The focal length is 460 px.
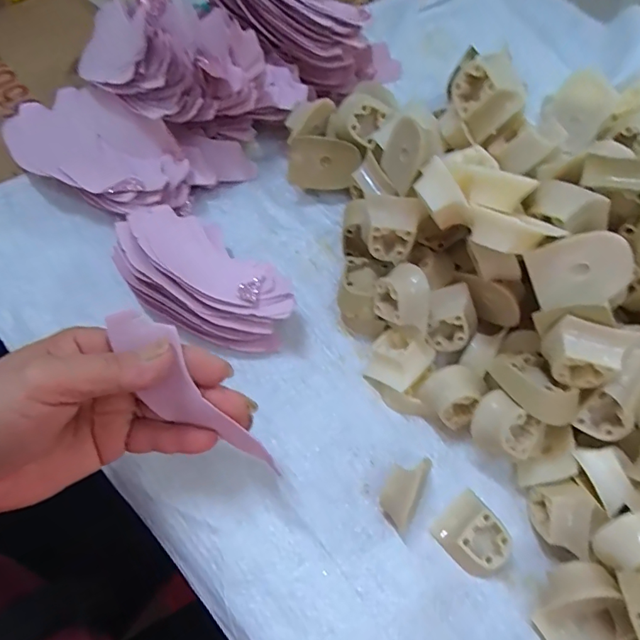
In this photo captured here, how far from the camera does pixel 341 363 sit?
0.350m

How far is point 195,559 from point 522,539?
0.220 m

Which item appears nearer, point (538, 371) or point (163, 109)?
point (538, 371)

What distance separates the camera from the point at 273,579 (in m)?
0.292

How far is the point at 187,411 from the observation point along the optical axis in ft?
0.817

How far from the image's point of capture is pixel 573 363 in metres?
0.262

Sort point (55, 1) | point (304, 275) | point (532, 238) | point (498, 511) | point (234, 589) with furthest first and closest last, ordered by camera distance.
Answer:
1. point (55, 1)
2. point (304, 275)
3. point (498, 511)
4. point (234, 589)
5. point (532, 238)

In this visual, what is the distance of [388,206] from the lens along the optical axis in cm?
30.6

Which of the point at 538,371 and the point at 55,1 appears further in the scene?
the point at 55,1

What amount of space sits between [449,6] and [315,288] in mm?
346

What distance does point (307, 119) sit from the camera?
355mm

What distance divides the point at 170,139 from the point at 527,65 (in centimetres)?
38.8

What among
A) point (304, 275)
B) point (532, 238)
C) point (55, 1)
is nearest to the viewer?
point (532, 238)

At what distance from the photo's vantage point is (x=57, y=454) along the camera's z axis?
23.3 centimetres

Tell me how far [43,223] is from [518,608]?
439 millimetres

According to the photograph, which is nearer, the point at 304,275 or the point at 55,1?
the point at 304,275

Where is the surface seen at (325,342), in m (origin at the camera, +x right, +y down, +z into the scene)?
(0.004, 0.018, 0.352)

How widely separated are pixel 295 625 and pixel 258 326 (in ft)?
0.626

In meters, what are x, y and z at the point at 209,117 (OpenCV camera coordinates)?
(-0.085, -0.155, 0.350)

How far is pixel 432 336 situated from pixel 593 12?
17.11 inches

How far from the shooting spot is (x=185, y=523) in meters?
0.300

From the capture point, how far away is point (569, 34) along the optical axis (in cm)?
49.6

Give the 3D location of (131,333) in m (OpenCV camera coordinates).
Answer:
(-0.094, 0.007, 0.228)
